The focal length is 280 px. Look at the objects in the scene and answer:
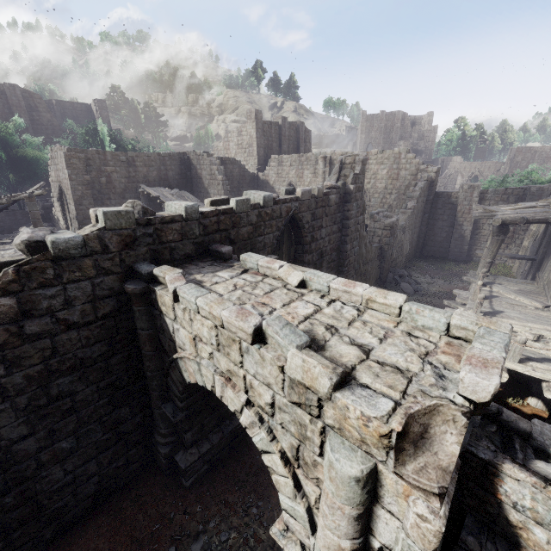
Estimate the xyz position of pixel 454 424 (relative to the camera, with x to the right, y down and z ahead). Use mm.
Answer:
(1544, 1283, 2381)

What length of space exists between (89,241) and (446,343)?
18.4ft

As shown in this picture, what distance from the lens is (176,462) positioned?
623cm

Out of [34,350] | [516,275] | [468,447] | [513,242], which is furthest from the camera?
[513,242]

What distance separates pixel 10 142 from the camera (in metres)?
26.9

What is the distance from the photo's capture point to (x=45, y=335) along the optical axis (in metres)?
4.50

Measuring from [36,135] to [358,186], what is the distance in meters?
42.4

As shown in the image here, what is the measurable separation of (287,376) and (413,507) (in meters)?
1.47

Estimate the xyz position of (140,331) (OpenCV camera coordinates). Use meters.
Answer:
(-2.66, 1.11, 5.44)

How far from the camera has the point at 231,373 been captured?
3.84m

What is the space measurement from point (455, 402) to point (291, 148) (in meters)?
41.1

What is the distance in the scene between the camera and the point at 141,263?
537 centimetres

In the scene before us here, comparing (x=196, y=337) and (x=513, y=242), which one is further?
(x=513, y=242)

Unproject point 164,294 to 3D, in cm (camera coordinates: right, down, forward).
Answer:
(-190, 33, 471)

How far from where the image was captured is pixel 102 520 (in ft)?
18.7

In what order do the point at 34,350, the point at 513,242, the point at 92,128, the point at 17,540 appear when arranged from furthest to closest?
the point at 92,128
the point at 513,242
the point at 17,540
the point at 34,350

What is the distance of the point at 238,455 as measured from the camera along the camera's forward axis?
702 centimetres

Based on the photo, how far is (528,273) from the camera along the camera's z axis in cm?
1538

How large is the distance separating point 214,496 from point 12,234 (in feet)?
92.6

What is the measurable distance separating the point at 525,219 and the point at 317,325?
12294mm

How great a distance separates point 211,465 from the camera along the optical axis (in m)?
6.72

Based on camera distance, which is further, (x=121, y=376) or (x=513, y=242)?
(x=513, y=242)

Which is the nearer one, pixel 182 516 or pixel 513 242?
pixel 182 516
